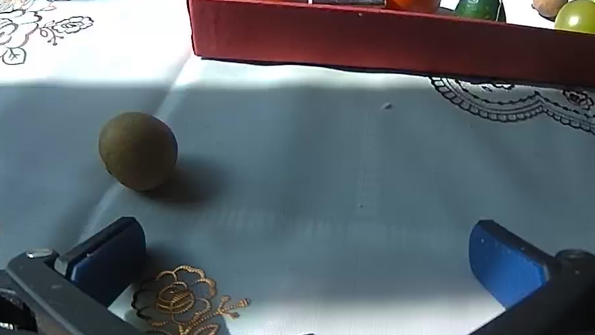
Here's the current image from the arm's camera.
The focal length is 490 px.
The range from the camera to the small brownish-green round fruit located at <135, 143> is 159 mm.
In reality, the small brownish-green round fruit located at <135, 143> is 29 mm wide.
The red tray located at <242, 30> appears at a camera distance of 227 mm.
